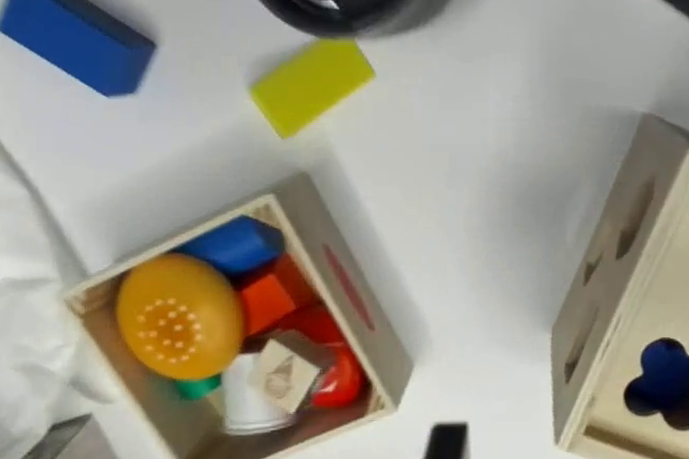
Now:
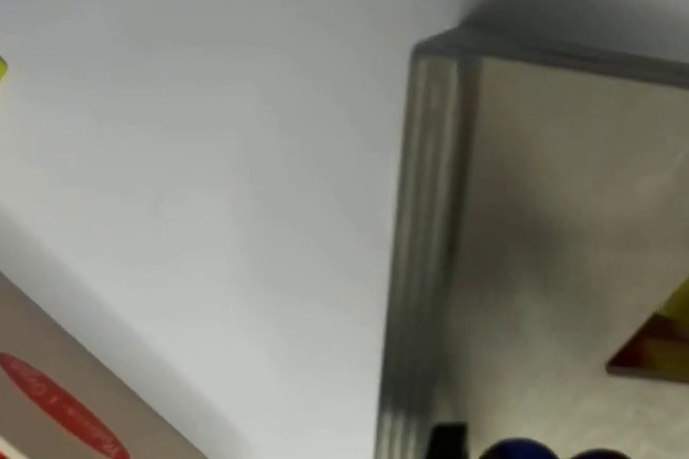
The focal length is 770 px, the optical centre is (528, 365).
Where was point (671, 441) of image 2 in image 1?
out of view
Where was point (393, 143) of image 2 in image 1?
[587, 171]
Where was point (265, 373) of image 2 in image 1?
[460, 297]
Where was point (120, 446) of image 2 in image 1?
[370, 320]
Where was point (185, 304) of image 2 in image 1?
[426, 241]
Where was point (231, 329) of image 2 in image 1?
[449, 263]
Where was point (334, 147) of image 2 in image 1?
[551, 166]
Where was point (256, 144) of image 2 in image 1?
[505, 153]
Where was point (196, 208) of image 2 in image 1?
[455, 183]
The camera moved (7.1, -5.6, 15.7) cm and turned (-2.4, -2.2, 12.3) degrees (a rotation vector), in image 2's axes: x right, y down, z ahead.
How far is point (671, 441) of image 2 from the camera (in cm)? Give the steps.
Match in image 1: out of view, so can't triangulate
Depth ≈ 17.3 cm
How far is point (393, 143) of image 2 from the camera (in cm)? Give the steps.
Match in image 1: (587, 171)
Lens distortion: small
Corrected for the turn = (587, 171) rotated by (2.4, 2.2, -12.3) degrees = (571, 125)
Disparity in x = 571 - 393 = 178 px
Pixels from centre = 571 - 528 = 43 px
Depth = (focal length · move right - pixels from centre · move ahead) / disparity = (770 · 7.1 - 43 · 15.7) / 178 = (5467 - 675.1) / 178 = 4791.9 / 178 = 26.9 cm
